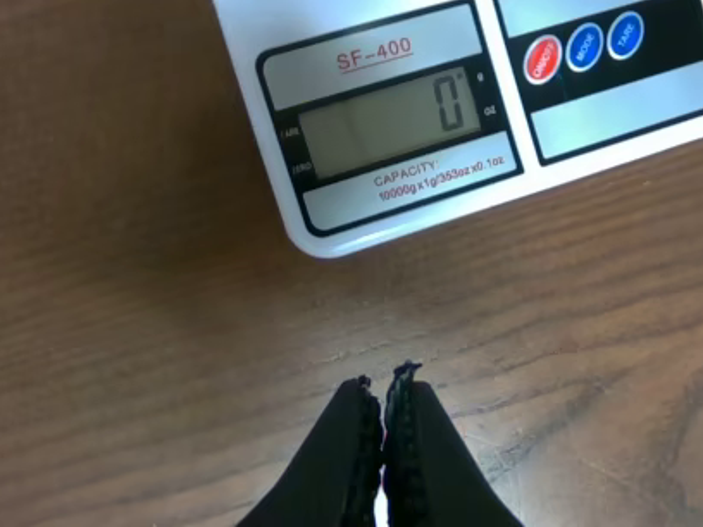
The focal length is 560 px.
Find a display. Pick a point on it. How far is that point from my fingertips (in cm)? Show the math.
Where the fingertips would meet: pixel (382, 415), depth ≈ 9.5 cm
Display: pixel (416, 114), depth ≈ 16.6 cm
Forward = object depth - fingertip depth = 16.6 - 9.5 = 7.1 cm
Right of the fingertips ≈ 0.9 cm
Down from the fingertips ≈ -6.4 cm
Total distance = sqrt(forward^2 + right^2 + down^2) = sqrt(7.1^2 + 0.9^2 + (-6.4)^2) = 9.6 cm
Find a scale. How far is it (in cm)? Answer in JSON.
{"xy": [478, 47], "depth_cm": 16.8}
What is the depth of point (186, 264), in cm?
17.1
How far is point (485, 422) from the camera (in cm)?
17.7
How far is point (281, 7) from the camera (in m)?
0.16
